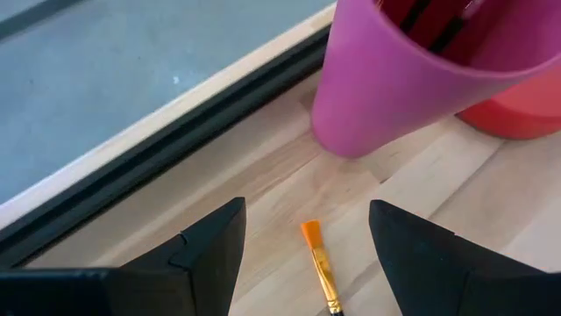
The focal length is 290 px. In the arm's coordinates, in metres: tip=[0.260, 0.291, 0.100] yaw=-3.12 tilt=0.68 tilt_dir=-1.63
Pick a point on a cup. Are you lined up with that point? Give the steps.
Cup: pixel (412, 65)
Where the gripper would land if lowered straight down: (290, 230)
Offset right in the image ~ 0.029 m
Offset up in the image ~ 0.039 m
Image right, in the arm's axes = (cos(yaw), sin(yaw)) = (cos(-3.12), sin(-3.12)) = (-1.000, -0.022)
Image up, in the arm's axes = (-sin(yaw), cos(yaw)) = (0.022, -1.000)
Move = offset right * image right + offset up * image up = 0.029 * (-1.000, -0.022) + 0.039 * (0.022, -1.000) = (-0.028, -0.040) m
Target = tip + move = (0.260, 0.291) + (-0.028, -0.040) = (0.232, 0.251) m
Length of the move = sqrt((-0.028)**2 + (-0.040)**2) = 0.049 m
Lined up (within 0.02 m)? 0.049 >= 0.02, so no
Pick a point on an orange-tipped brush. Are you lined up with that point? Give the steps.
Orange-tipped brush: pixel (319, 265)
Where the gripper would land if lowered straight down: (290, 230)
Offset right in the image ~ 0.019 m
Offset up in the image ~ -0.022 m
Image right, in the arm's axes = (cos(yaw), sin(yaw)) = (cos(-3.12), sin(-3.12)) = (-1.000, -0.022)
Image up, in the arm's axes = (-sin(yaw), cos(yaw)) = (0.022, -1.000)
Move = offset right * image right + offset up * image up = 0.019 * (-1.000, -0.022) + (-0.022) * (0.022, -1.000) = (-0.019, 0.022) m
Target = tip + move = (0.260, 0.291) + (-0.019, 0.022) = (0.241, 0.313) m
Length of the move = sqrt((-0.019)**2 + 0.022**2) = 0.029 m
Lined up (within 0.02 m)? 0.029 >= 0.02, so no
